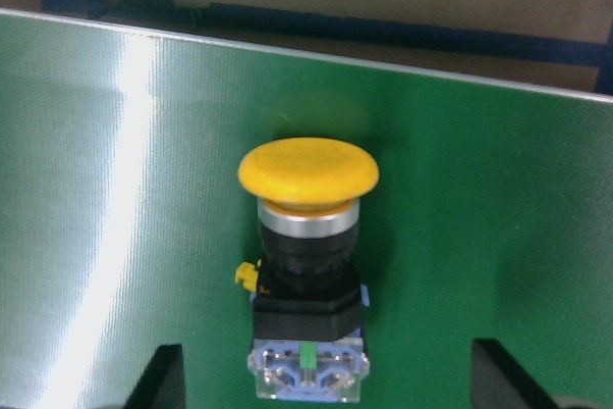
Q: How far do I need to slide sideways to line up with the yellow button seen at (305, 173)?
A: 7 millimetres left
Q: up or down in the picture so the gripper points at the yellow button seen at (305, 173)
A: up
